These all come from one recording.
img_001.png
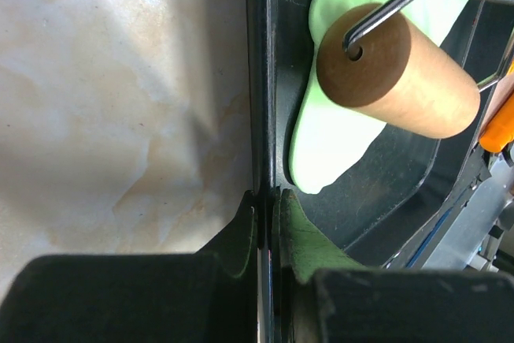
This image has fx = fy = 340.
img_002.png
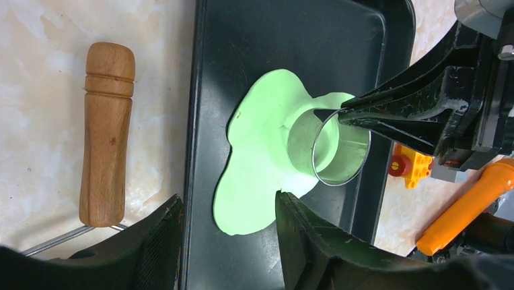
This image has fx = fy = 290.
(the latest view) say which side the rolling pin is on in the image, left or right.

Left

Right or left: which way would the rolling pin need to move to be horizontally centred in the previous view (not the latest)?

Left

